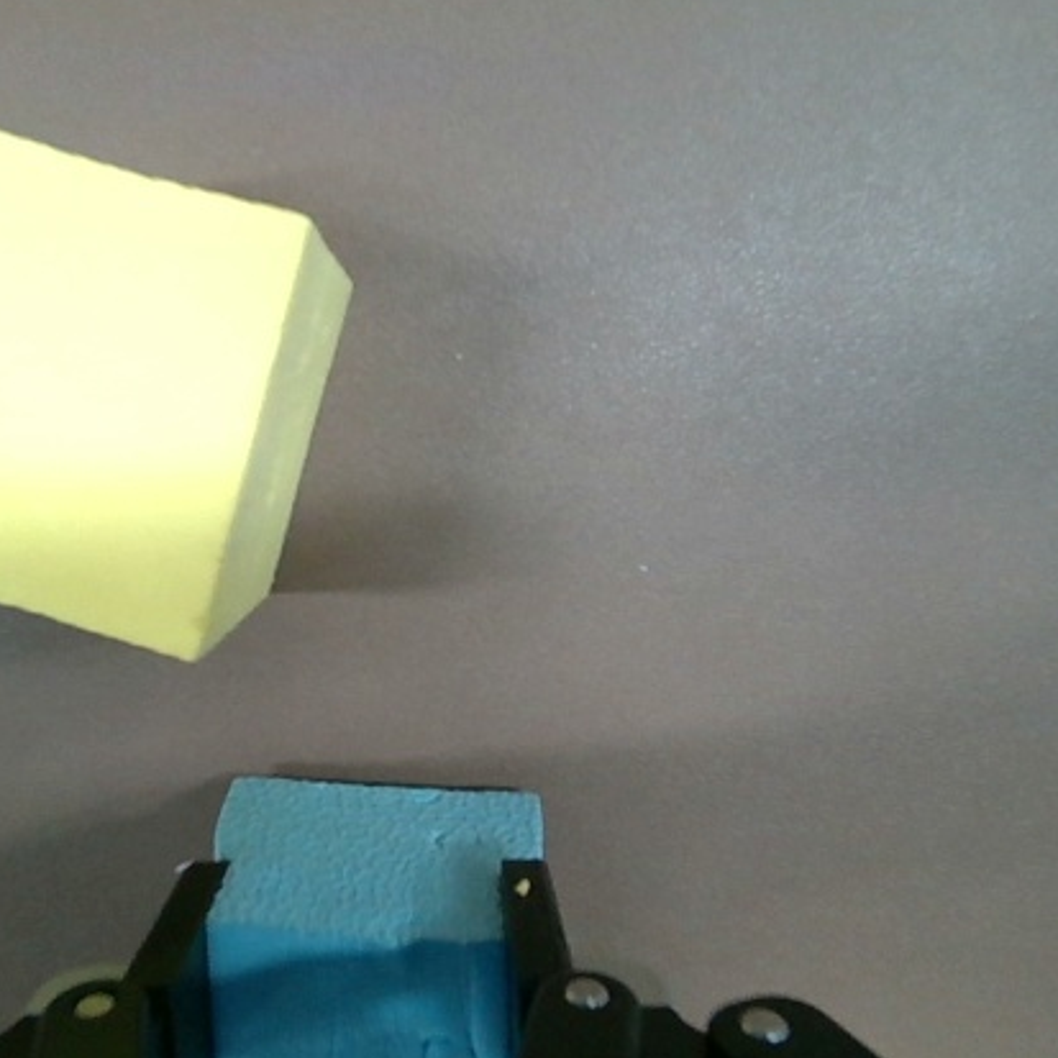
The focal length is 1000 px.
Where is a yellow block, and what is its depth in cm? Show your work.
Pixel: (80, 375)
Edges: (6, 602), (129, 173)
Span in pixels = √((129 − 6)² + (602 − 173)²) = 446 px
True span ≈ 6.2 cm
Depth = focal length × true span ÷ span in pixels = 1000 × 6.2 ÷ 446 = 13.9 cm
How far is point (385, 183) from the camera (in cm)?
18.6
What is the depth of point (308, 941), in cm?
14.4
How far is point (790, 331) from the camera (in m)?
0.189
